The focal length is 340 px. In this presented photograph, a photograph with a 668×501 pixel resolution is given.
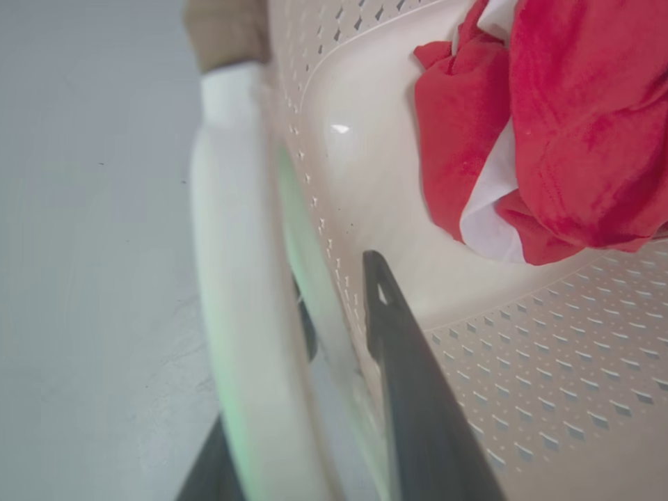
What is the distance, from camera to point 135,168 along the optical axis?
0.669 feet

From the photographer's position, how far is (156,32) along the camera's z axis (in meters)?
0.187

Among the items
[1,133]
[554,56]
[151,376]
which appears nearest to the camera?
[554,56]

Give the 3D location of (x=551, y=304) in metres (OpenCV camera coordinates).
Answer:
(0.159, 0.040, 0.242)

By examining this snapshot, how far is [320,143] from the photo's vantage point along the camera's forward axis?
0.229m

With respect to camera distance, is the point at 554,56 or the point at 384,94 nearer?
the point at 554,56

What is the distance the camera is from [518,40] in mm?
147

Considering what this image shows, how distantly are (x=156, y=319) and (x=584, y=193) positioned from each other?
0.266m

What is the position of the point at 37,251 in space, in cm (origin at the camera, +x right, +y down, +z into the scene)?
(-18.0, 0.1, 21.1)

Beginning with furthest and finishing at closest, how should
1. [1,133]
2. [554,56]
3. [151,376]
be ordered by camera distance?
[151,376] > [1,133] > [554,56]

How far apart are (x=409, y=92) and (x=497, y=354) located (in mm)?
181

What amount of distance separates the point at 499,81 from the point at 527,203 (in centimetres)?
6.8

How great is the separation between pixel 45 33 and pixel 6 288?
154 mm

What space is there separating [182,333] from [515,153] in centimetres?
23.2

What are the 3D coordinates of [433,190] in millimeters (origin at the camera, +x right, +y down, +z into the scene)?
(67, -40, 225)

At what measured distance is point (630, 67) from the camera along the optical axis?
0.137 meters

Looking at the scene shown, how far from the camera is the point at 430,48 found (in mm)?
206

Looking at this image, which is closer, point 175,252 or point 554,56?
point 554,56

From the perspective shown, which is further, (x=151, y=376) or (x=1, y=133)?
(x=151, y=376)

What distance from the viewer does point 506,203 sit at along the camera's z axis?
0.210 meters

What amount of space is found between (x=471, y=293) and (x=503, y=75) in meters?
0.154

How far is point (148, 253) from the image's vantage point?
0.217 meters

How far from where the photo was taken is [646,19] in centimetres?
12.9
